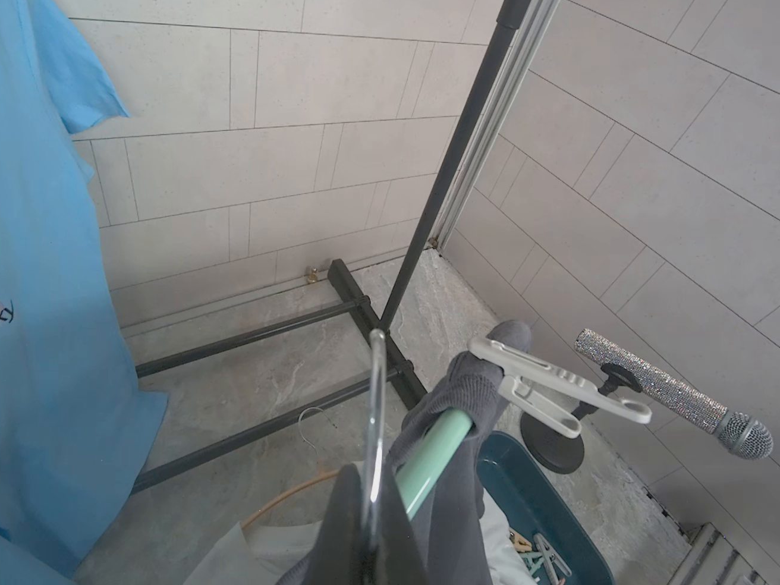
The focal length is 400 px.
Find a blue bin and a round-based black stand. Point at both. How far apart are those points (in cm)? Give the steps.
Blue bin: pixel (514, 480), depth ~ 64.1 cm
Round-based black stand: pixel (557, 450), depth ~ 69.1 cm
Offset in the image plane ~ 9.6 cm
Depth offset = 69.1 - 64.1 = 5.0 cm
Distance = sqrt(offset in the image plane**2 + depth offset**2) = sqrt(9.6**2 + 5.0**2) = 10.8 cm
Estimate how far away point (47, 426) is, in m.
0.46
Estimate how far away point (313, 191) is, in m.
0.73
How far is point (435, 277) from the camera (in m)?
0.93
